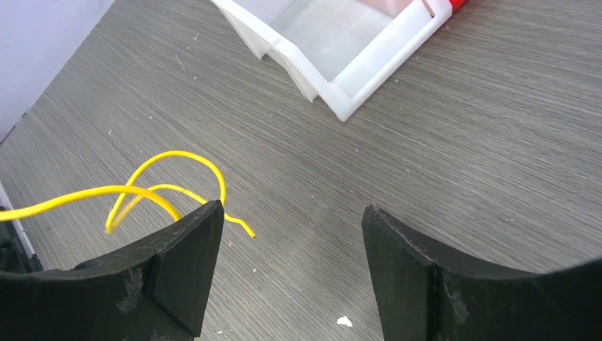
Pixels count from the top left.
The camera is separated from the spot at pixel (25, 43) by 52 cm.
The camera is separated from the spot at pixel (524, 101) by 22 cm.
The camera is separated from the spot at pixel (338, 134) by 27 cm.
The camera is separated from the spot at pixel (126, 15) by 48 cm.
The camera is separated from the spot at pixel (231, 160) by 30 cm.
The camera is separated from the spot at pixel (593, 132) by 20 cm.
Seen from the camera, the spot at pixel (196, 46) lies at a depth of 39 cm.
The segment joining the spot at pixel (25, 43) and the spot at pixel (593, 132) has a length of 76 cm.
